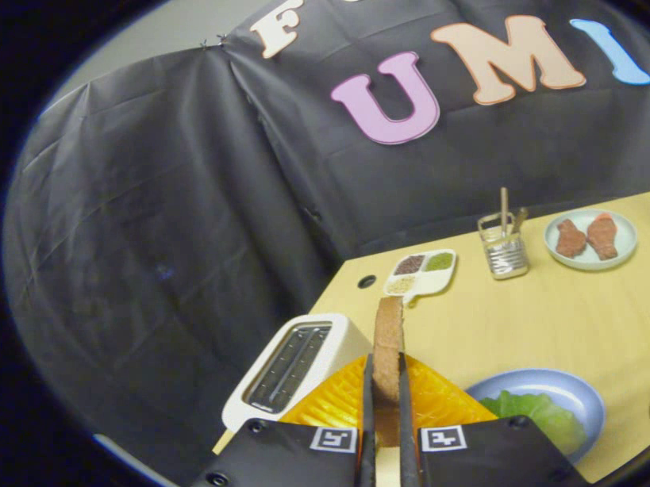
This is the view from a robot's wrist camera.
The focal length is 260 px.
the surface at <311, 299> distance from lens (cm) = 100.6
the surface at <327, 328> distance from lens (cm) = 29.3
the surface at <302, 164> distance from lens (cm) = 92.3
